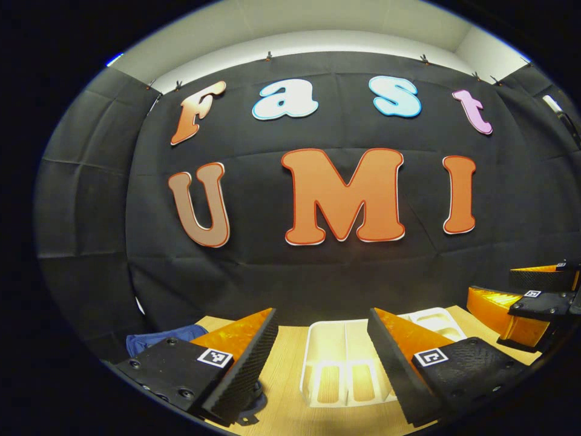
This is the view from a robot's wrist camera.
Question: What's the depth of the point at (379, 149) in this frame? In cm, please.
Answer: Close to 48.0 cm.

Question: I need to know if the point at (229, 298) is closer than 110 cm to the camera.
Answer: yep

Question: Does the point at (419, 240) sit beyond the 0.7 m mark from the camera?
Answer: nope

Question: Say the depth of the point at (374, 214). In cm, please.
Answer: I'd estimate 50.7 cm.

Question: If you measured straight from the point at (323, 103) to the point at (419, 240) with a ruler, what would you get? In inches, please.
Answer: 22.8 in or so.

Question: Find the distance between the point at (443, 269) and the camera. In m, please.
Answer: That's 0.484 m.

